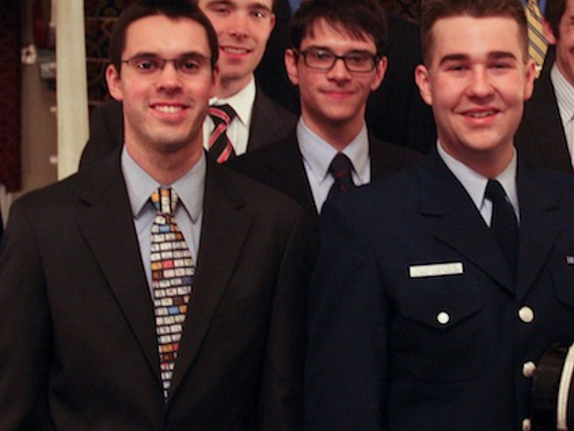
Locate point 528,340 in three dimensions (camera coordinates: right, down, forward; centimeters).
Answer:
(37, 19, 199)

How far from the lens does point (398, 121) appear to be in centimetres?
300

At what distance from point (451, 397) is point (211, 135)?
1.10 metres

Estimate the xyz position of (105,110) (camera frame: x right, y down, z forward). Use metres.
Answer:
(-0.39, -0.23, 2.83)

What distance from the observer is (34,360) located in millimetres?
1996

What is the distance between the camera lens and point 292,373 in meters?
2.06

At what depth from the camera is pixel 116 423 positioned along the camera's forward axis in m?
1.99

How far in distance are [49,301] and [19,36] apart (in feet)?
21.3

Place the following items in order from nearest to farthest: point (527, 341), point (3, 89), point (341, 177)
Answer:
point (527, 341) → point (341, 177) → point (3, 89)

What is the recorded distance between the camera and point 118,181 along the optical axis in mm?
2111

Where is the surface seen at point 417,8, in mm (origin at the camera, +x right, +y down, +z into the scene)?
(589, -932, 5862)

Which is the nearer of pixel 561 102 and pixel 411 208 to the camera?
pixel 411 208

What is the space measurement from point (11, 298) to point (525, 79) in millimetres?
898

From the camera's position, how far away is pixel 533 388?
75.9 inches

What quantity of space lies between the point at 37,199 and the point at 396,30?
1.32 m

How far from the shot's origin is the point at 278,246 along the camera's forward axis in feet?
6.90

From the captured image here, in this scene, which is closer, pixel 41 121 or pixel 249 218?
pixel 249 218

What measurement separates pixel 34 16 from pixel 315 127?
19.1ft

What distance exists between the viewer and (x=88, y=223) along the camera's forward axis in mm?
2054

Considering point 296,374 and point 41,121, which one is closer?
point 296,374

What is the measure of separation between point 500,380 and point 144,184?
647 mm

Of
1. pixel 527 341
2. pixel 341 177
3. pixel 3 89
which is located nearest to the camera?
pixel 527 341

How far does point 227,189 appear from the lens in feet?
6.98
